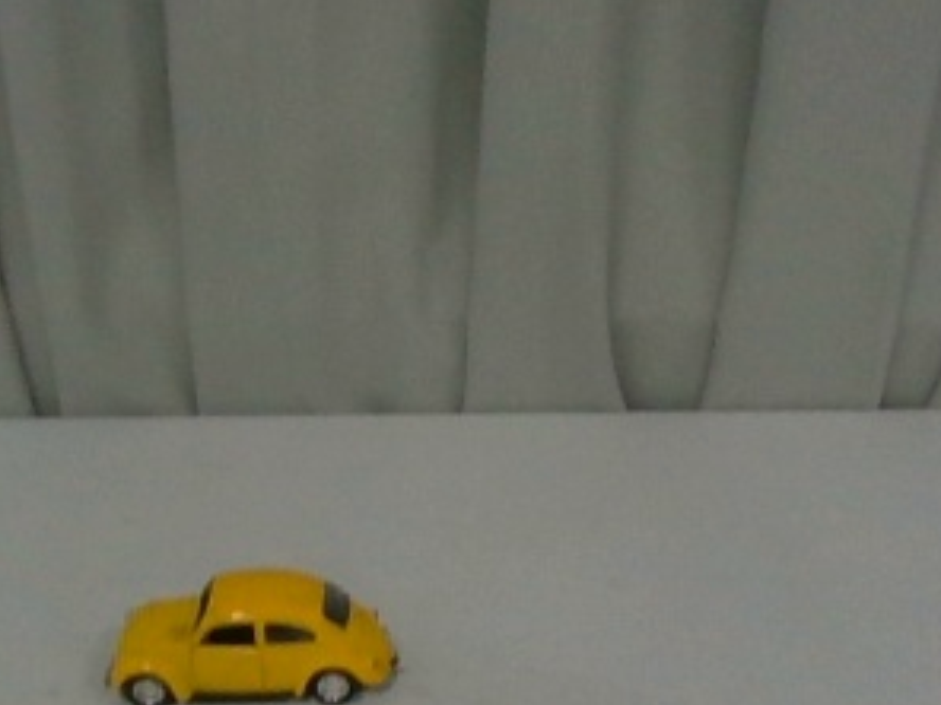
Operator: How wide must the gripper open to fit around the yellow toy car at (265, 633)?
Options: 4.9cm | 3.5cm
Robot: 4.9cm
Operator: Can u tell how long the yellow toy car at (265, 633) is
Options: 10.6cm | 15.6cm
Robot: 10.6cm
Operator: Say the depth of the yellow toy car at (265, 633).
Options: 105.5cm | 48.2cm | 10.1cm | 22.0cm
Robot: 48.2cm
